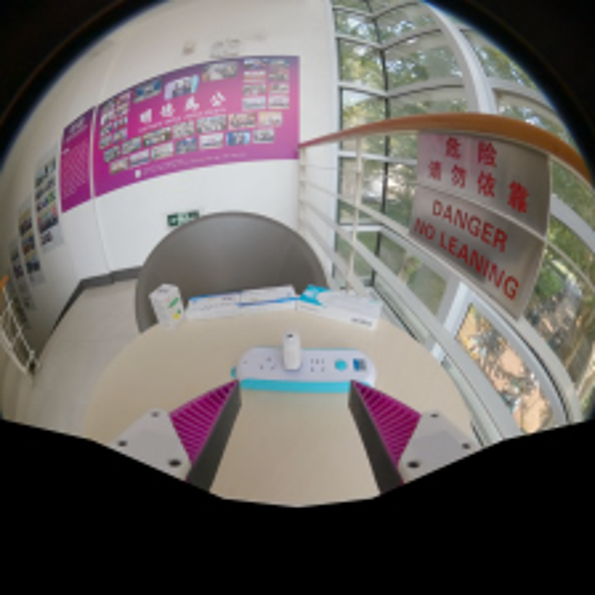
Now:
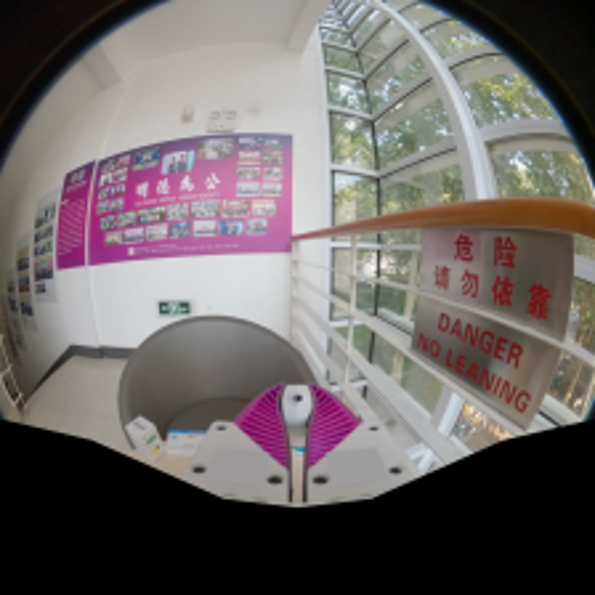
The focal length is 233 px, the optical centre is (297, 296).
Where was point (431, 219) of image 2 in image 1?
[425, 123]
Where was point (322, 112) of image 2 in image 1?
[330, 39]
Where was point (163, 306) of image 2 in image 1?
[172, 219]
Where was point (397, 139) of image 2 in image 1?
[410, 69]
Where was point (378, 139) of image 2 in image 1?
[390, 66]
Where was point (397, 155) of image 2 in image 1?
[408, 82]
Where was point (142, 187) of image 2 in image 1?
[145, 114]
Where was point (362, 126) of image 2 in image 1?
[372, 53]
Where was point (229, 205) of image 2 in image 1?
[236, 118]
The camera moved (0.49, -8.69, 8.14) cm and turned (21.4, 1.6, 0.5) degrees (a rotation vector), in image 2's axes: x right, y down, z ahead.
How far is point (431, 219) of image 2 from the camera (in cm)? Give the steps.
Same point in image 1: (425, 123)
Lens distortion: too large to triangulate
Depth ≈ 41.6 cm
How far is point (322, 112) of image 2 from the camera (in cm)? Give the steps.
Same point in image 1: (330, 39)
Lens distortion: too large to triangulate
Depth ≈ 185.1 cm
